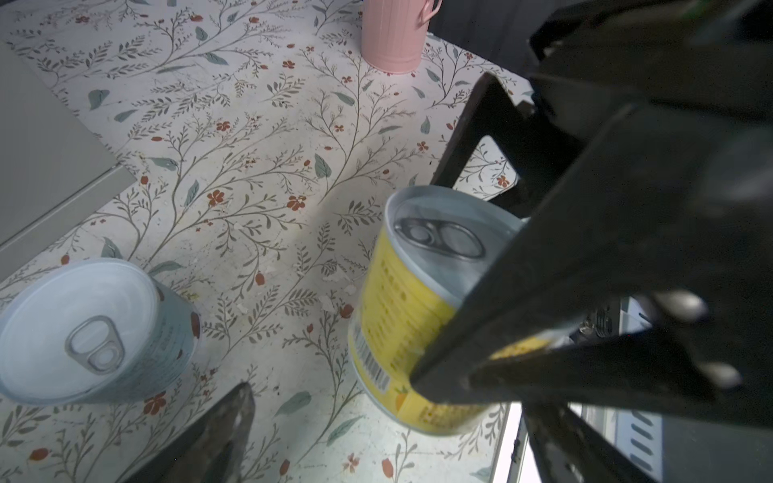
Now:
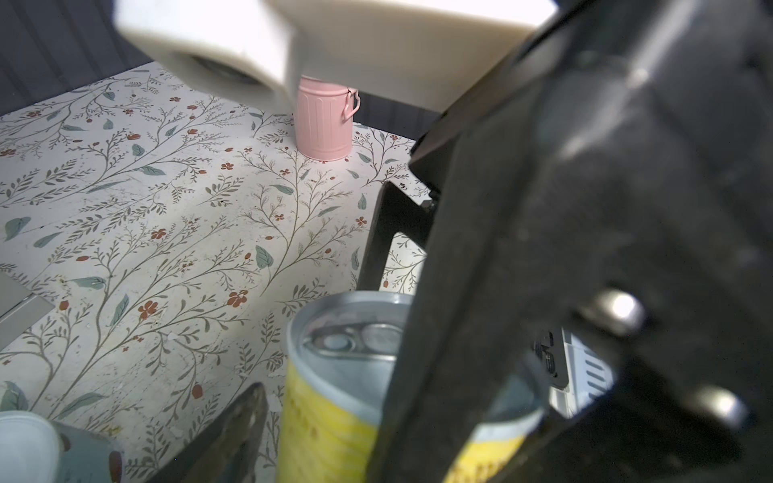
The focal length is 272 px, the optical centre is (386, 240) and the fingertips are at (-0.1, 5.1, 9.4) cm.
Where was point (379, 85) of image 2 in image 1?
out of view
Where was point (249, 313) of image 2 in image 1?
[306, 218]
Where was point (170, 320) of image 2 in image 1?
[235, 211]
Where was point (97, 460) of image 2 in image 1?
[182, 315]
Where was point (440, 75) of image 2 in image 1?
out of view
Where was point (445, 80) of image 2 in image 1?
out of view
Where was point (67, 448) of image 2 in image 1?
[162, 299]
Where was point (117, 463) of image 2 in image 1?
[196, 322]
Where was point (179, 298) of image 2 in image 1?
[243, 192]
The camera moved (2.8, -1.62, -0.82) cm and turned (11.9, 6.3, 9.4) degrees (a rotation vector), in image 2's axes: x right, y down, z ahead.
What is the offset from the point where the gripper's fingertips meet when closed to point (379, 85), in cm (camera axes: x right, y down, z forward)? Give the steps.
Match in image 1: out of view, so can't triangulate
Estimated depth ≈ 8.5 cm
Right of the camera ≈ -0.2 cm
Down from the camera ≈ -4.6 cm
Offset = (right, down, depth) - fingertips = (-0.2, -4.6, 8.5) - (-0.1, 5.1, 9.4) = (-0.1, -9.7, -0.9) cm
Between the fingers? no
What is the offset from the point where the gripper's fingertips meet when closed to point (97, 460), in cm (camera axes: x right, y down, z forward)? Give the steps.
Match in image 1: (182, 315)
Lens distortion: small
With the camera's turn undone = (182, 315) rotated by (-11.9, -6.3, -9.4) degrees = (129, 436)
Parallax in x = 129 - 97 = 32 px
Pixels from centre = 129 - 386 = -257 px
Depth = (focal length · move right - pixels from centre · move ahead) / parallax = (272 · 2.8 - (-257) · (-0.82)) / 32 = (761.6 - 210.74) / 32 = 550.86 / 32 = 17.2 cm
Right of the camera ≈ -18.4 cm
Down from the camera ≈ 13.0 cm
Offset = (right, down, depth) - fingertips = (-18.4, 13.0, 17.2) - (-0.1, 5.1, 9.4) = (-18.3, 7.9, 7.8) cm
Between the fingers? no
